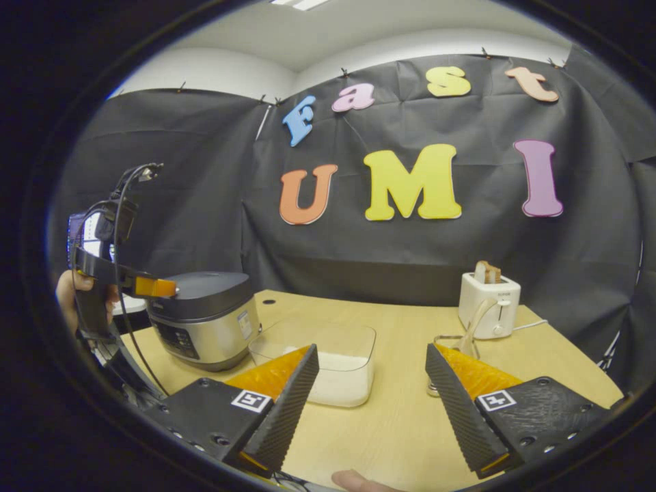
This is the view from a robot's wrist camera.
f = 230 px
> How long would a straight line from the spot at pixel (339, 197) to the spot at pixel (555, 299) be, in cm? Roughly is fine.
98
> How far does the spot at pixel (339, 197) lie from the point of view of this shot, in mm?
940
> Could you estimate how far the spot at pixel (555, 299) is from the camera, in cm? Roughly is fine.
45
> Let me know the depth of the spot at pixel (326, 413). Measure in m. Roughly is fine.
0.25
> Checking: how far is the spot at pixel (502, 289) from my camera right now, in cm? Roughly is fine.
40
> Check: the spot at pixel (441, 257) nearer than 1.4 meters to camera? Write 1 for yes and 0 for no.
1
